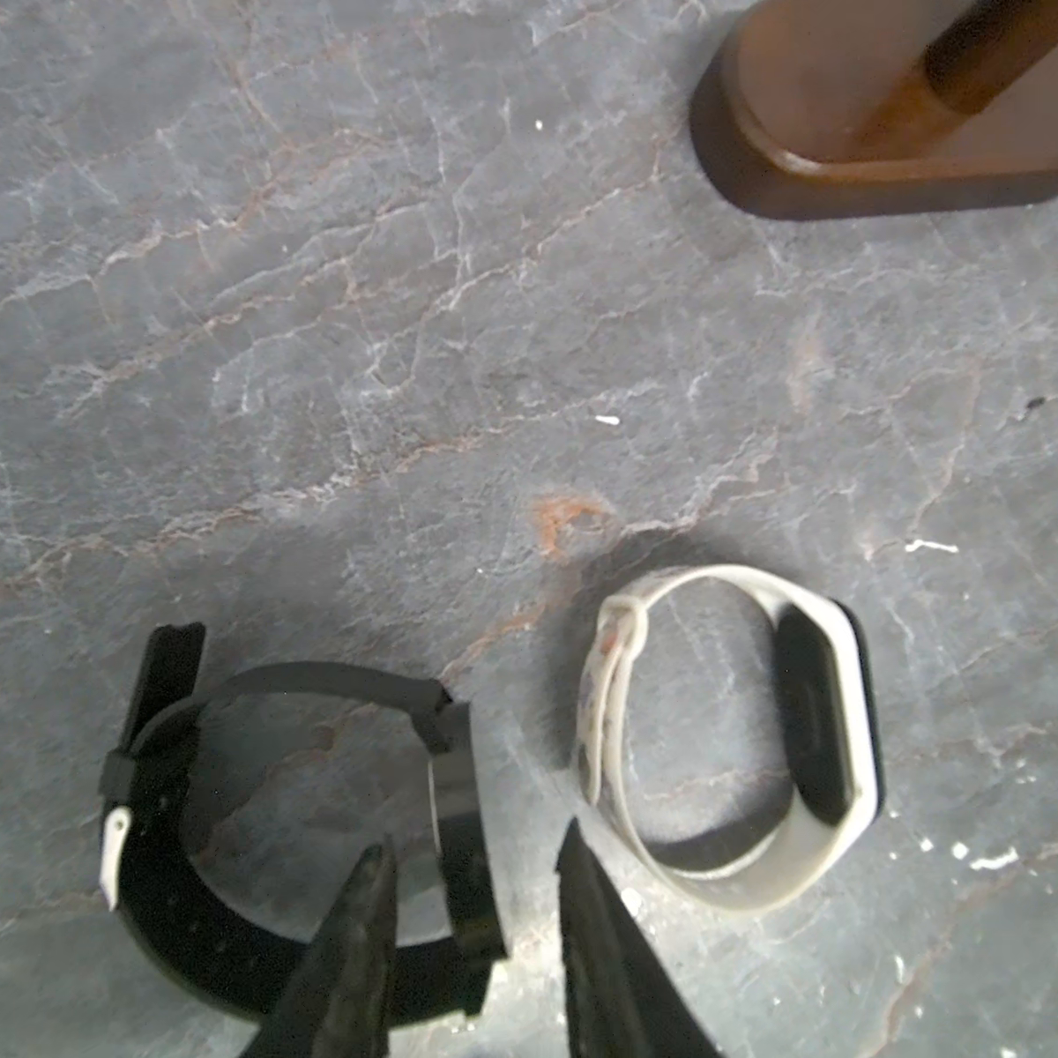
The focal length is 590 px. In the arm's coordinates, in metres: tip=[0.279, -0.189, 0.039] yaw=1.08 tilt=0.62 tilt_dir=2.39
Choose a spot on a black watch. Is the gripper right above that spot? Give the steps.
Black watch: pixel (163, 879)
Where the gripper would land: (474, 869)
Gap right in the image ≈ -0.053 m
Gap up in the image ≈ -0.007 m
Image right, in the arm's axes = (cos(yaw), sin(yaw)) = (cos(1.08), sin(1.08)) = (0.471, 0.882)
Image up, in the arm's axes = (-sin(yaw), cos(yaw)) = (-0.882, 0.471)
Move = gap right * image right + gap up * image up = -0.053 * (0.471, 0.882) + (-0.007) * (-0.882, 0.471) = (-0.019, -0.050) m
Target = tip + move = (0.279, -0.189) + (-0.019, -0.050) = (0.260, -0.239) m
Length of the move = sqrt((-0.019)^2 + (-0.050)^2) = 0.053 m
Lined up (within 0.02 m)? 0.053 >= 0.02, so no
